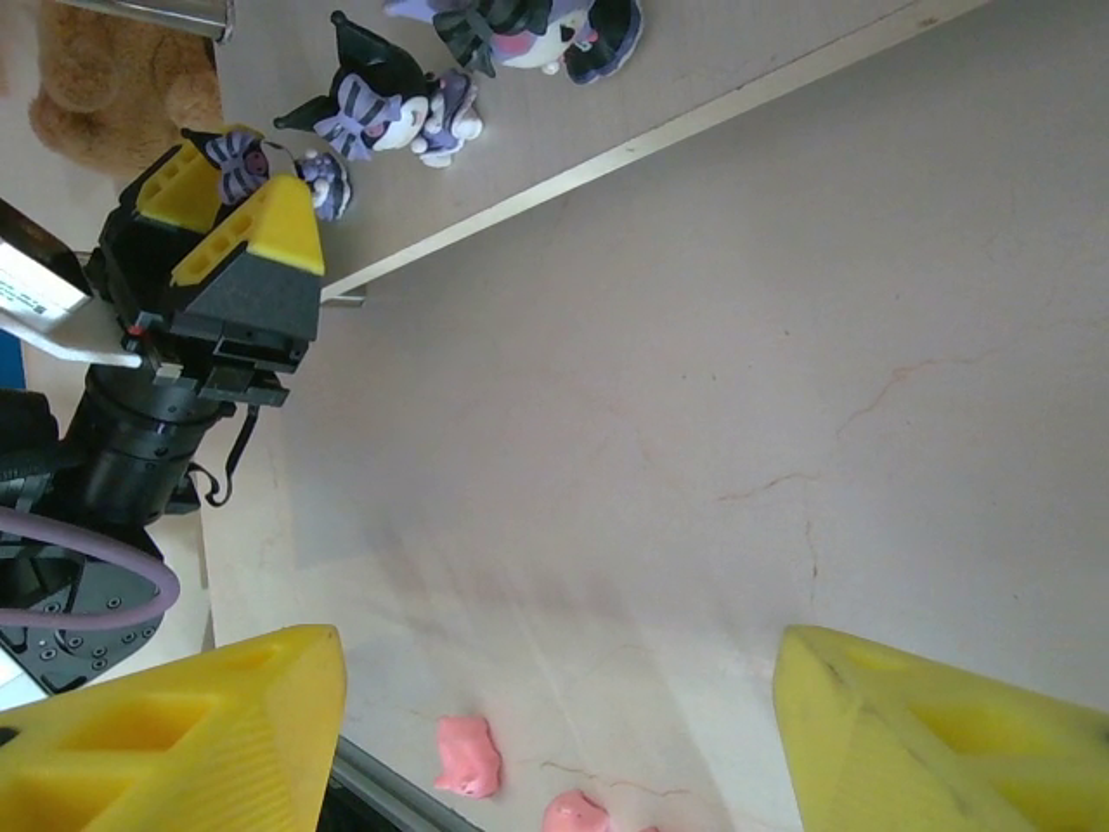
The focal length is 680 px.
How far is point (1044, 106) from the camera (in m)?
0.182
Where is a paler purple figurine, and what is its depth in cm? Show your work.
Pixel: (383, 104)
Edges: (360, 160), (411, 58)
Size in pixels = √((411 - 360)² + (160 - 58)²) = 114 px
Physical size ≈ 3.8 cm
Depth = focal length × physical size / size in pixels = 680 × 3.8 / 114 = 22.7 cm
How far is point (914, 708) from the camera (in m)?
0.070
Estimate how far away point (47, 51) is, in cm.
49.0
